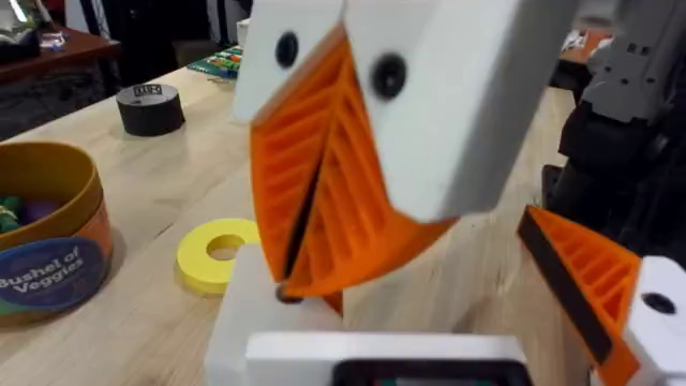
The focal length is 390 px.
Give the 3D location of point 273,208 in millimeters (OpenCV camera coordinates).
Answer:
(-26, 5, 154)

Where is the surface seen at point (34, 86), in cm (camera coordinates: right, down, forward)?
(-212.7, -77.1, 272.0)

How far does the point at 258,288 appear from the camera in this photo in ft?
0.433

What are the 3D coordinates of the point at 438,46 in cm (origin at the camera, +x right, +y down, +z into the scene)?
(2.4, -3.6, 9.4)

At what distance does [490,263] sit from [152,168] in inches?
16.55

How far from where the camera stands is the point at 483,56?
87mm

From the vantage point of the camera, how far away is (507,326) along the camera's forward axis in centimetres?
34.1

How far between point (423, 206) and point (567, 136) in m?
0.367

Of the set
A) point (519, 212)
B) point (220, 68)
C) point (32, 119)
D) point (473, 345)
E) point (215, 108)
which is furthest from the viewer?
point (32, 119)

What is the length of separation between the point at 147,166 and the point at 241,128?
0.156 meters

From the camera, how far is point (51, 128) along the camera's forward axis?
56.9 centimetres

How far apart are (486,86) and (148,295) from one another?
13.44 inches

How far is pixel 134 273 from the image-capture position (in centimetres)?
35.9

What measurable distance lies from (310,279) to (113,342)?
0.245 meters

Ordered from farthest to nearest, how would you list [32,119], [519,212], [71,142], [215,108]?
[32,119], [215,108], [71,142], [519,212]

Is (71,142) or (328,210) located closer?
(328,210)

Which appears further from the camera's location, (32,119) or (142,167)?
(32,119)

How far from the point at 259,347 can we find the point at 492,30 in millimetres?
85

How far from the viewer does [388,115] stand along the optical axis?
106 millimetres

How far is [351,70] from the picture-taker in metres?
0.125

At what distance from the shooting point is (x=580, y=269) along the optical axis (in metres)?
0.180

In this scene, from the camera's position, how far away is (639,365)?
124 millimetres
